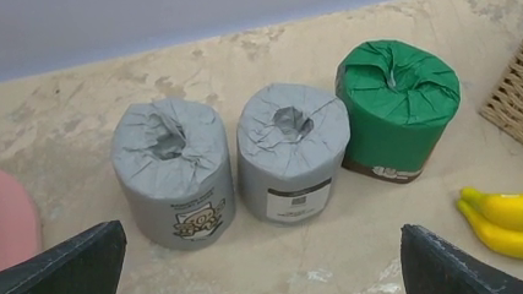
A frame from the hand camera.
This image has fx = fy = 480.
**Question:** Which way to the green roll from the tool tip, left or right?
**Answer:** Right

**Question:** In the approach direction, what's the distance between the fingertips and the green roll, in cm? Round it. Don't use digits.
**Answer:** Twenty-eight centimetres

